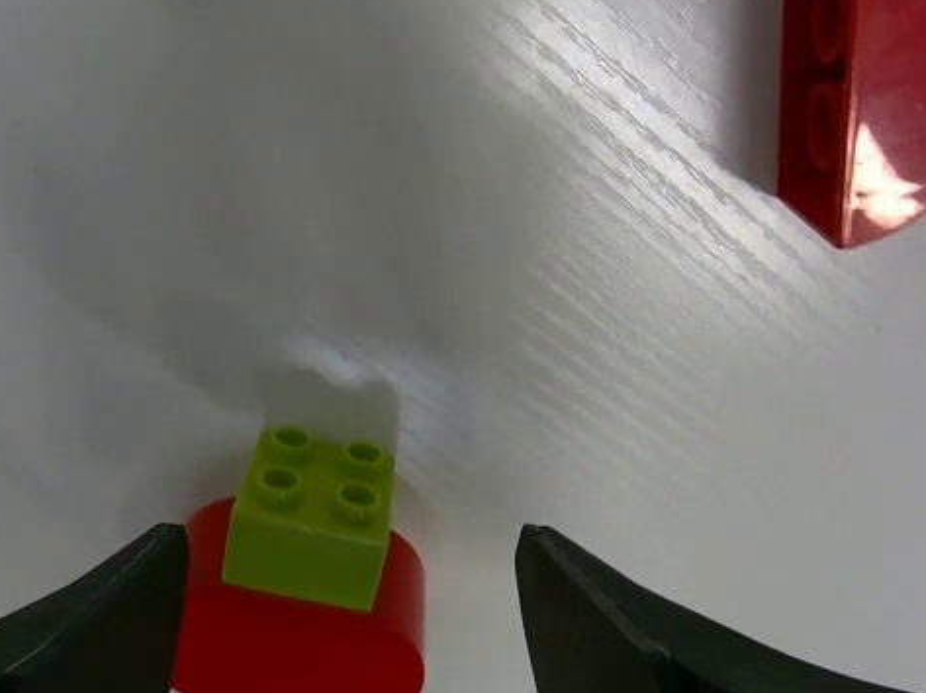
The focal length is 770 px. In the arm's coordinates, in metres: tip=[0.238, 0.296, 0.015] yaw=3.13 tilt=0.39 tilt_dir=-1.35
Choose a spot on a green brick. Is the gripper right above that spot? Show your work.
Green brick: at (308, 531)
Where the gripper would land: (351, 524)
Error right in the picture ≈ -0.008 m
Error up in the picture ≈ 0.000 m
Picture right, in the arm's axes = (cos(yaw), sin(yaw)) = (cos(3.13), sin(3.13)) = (-1.000, 0.012)
Picture up, in the arm's axes = (-sin(yaw), cos(yaw)) = (-0.012, -1.000)
Move = error right × picture right + error up × picture up = -0.008 × (-1.000, 0.012) + 0.000 × (-0.012, -1.000) = (0.008, 0.000) m
Target = tip + move = (0.238, 0.296) + (0.008, 0.000) = (0.246, 0.296) m
Distance to move = √(0.008² + 0.000²) = 0.008 m
Lined up (within 0.02 m)? 0.008 < 0.02, so yes
